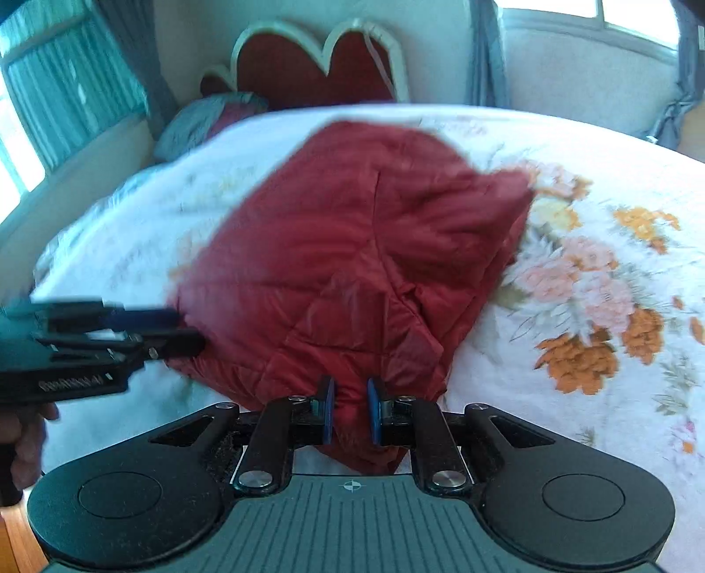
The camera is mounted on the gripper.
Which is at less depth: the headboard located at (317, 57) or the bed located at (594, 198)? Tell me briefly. The nearer one is the bed.
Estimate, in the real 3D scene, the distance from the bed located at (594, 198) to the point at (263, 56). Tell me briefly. 169.6 cm or so.
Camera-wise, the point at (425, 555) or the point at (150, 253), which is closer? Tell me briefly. The point at (425, 555) is closer to the camera.
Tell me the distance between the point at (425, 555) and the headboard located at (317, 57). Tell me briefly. About 167.2 cm.
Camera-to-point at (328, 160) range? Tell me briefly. Looks like 24.3 cm.
